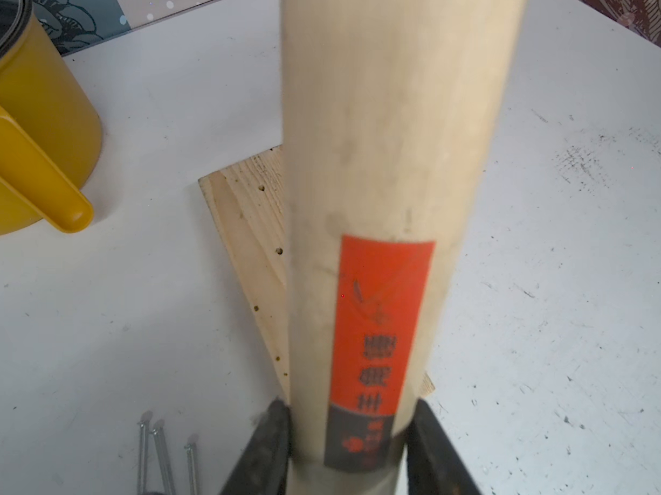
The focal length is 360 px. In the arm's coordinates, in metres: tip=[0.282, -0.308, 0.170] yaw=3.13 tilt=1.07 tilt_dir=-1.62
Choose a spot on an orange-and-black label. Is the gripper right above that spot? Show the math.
Orange-and-black label: at (382, 337)
Going straight down, the gripper lands at: (346, 416)
Offset right in the picture ≈ 0.004 m
Offset up in the picture ≈ 0.007 m
Picture right, in the arm's axes = (cos(yaw), sin(yaw)) = (cos(3.13), sin(3.13)) = (-1.000, 0.012)
Picture up, in the arm's axes = (-sin(yaw), cos(yaw)) = (-0.012, -1.000)
Move = offset right * picture right + offset up * picture up = 0.004 * (-1.000, 0.012) + 0.007 * (-0.012, -1.000) = (-0.004, -0.007) m
Goal = tip + move = (0.282, -0.308) + (-0.004, -0.007) = (0.278, -0.315) m
Length of the move = sqrt((-0.004)^2 + (-0.007)^2) = 0.008 m
Lined up (within 0.02 m)? 0.008 < 0.02, so yes
